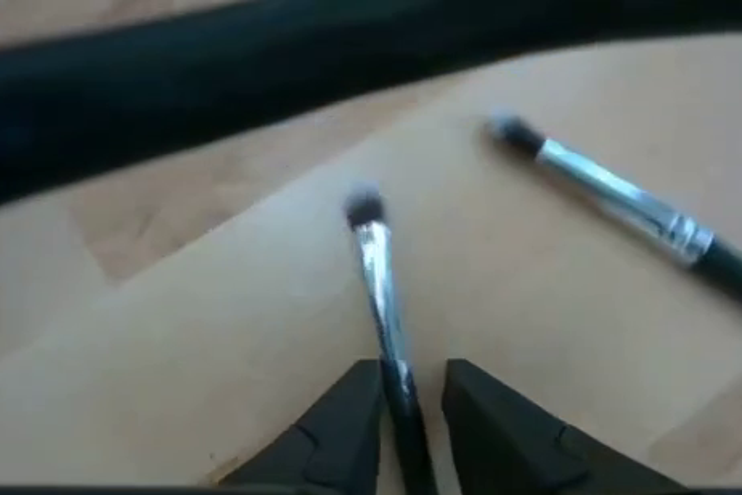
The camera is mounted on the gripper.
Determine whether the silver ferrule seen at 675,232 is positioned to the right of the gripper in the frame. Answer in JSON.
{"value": true}
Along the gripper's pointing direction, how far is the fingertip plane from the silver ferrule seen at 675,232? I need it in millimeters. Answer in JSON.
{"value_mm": 8}
